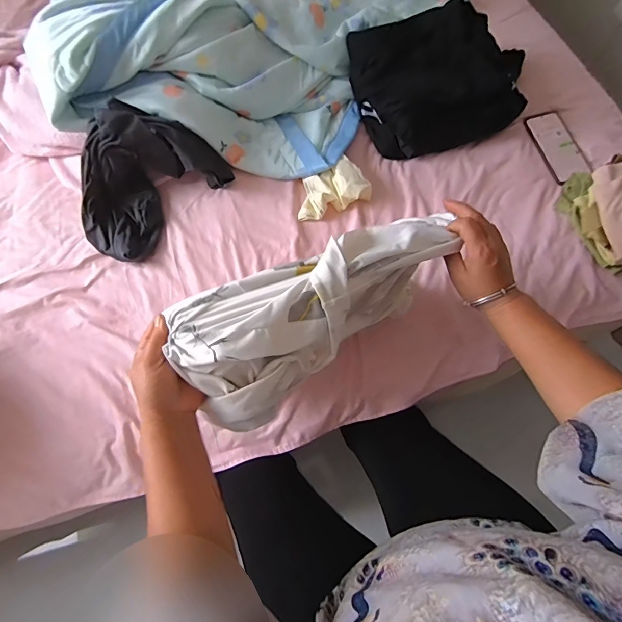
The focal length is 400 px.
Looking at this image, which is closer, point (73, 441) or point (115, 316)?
point (73, 441)

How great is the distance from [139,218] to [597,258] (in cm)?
79.4

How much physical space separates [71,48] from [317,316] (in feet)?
1.985

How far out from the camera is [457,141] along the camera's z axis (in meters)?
0.759

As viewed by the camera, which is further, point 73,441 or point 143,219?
point 143,219

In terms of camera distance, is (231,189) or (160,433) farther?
(231,189)

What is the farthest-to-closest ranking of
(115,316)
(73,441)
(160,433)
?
(115,316), (73,441), (160,433)

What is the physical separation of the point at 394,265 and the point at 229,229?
0.352m

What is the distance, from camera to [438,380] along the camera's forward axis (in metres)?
0.634

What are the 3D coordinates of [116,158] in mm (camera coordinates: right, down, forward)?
(-324, -254, 667)

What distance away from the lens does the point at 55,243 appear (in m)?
0.703

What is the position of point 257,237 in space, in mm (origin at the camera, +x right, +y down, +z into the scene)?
(-94, -129, 703)

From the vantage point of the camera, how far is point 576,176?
0.748 m

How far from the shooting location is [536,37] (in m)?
0.887

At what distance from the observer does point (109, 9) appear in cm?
64.6

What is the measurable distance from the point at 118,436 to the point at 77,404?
8.1 centimetres

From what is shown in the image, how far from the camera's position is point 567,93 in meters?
0.829

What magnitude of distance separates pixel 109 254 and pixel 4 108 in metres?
0.343

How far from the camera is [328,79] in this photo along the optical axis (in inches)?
32.56

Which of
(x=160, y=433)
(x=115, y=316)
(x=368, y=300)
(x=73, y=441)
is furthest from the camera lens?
(x=115, y=316)

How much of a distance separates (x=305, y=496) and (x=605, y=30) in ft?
5.657

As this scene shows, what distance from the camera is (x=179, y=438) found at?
412 millimetres

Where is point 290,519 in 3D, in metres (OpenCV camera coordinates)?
(-0.032, 0.320, 0.614)
